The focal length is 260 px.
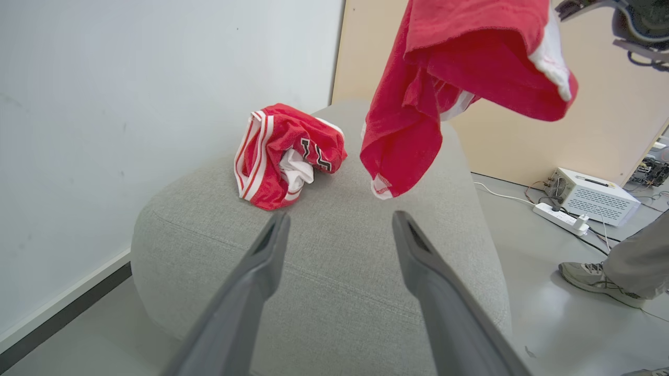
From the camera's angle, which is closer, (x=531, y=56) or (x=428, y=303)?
(x=428, y=303)

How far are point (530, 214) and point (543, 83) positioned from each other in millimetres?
1259

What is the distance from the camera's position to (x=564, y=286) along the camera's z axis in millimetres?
779

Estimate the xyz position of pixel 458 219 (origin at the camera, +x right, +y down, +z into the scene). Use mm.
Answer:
(193, 31, 397)

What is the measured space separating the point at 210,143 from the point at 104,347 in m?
0.545

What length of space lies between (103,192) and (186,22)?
416 mm

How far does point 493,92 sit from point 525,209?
4.225 feet

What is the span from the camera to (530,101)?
0.502 ft

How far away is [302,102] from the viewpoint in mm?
1162

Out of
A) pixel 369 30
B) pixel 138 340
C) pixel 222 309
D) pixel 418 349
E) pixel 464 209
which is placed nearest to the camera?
pixel 222 309

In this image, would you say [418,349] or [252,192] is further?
[252,192]

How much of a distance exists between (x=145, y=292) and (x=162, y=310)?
3.9 cm

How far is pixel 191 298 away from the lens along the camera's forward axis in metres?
0.336

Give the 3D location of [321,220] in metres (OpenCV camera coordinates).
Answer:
(-0.018, 0.028, 0.346)

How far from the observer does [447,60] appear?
15.9 centimetres

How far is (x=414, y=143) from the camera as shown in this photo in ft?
0.751

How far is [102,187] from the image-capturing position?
0.496 metres

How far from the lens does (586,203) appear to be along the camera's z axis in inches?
43.47

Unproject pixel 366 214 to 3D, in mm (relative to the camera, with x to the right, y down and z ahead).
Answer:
(44, 22, 365)

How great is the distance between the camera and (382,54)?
110.3 cm

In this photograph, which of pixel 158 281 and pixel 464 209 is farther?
pixel 464 209

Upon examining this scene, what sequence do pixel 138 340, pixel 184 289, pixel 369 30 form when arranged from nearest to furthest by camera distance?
1. pixel 184 289
2. pixel 138 340
3. pixel 369 30

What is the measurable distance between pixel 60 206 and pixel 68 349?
27.6 cm
